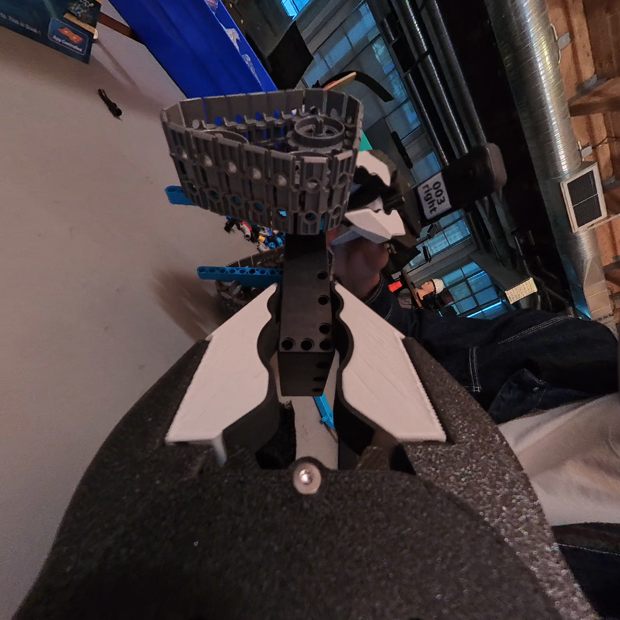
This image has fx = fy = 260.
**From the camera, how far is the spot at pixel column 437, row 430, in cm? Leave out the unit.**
6.4

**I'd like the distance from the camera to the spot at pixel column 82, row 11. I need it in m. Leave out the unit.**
0.220

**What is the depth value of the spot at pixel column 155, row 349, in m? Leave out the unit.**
0.169

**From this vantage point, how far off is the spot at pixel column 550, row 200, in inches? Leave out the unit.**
129.4

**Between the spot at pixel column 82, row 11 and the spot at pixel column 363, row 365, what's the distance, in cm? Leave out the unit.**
36.7

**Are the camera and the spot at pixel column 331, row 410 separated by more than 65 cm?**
no

